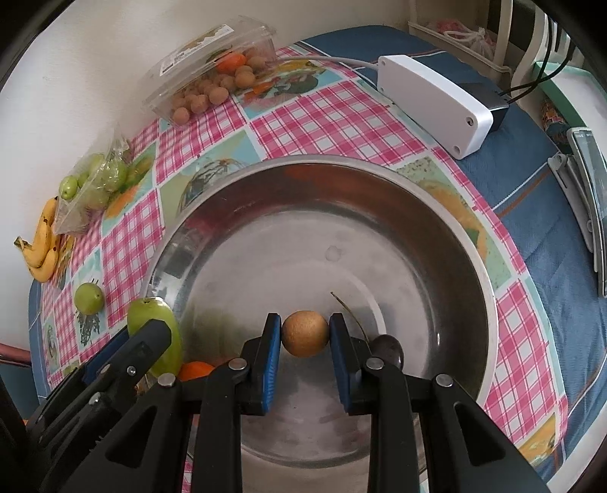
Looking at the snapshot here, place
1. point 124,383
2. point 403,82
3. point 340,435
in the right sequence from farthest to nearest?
point 403,82 > point 340,435 > point 124,383

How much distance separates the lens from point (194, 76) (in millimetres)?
175

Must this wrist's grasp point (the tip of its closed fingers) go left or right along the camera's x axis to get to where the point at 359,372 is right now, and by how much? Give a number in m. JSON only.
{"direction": "right", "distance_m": 0.020}

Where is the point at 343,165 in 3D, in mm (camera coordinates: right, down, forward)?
(25, -59, 134)

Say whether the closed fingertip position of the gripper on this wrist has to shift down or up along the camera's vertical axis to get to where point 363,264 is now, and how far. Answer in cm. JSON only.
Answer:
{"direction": "up", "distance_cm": 3.4}

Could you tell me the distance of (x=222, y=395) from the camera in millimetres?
61

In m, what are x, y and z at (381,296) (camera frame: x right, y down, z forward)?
(0.049, 0.023, 0.139)

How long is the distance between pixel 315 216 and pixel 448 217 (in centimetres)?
8.9

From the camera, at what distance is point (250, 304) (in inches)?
6.25

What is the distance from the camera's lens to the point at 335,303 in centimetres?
14.6

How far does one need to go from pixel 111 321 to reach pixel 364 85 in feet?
1.258

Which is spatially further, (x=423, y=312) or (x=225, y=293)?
(x=225, y=293)

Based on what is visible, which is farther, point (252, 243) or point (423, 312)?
point (252, 243)

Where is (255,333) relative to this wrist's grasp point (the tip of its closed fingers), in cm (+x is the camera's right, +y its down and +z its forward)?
(-3.3, 1.4, 2.3)

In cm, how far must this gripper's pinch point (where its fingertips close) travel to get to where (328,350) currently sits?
2.7

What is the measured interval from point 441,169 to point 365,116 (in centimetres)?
8.5

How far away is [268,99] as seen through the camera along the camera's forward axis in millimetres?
214

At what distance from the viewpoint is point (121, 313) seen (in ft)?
0.622

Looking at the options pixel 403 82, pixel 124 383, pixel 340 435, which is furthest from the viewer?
pixel 403 82

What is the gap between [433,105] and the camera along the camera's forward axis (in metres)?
0.137

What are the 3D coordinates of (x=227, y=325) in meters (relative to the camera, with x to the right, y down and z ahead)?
(-0.054, 0.048, 0.158)

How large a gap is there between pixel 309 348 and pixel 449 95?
7.81 inches

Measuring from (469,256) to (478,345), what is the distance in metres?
0.048

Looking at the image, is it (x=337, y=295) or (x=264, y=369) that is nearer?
(x=264, y=369)

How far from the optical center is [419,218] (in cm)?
12.1

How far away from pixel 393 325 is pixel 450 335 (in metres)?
0.038

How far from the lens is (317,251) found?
0.157 metres
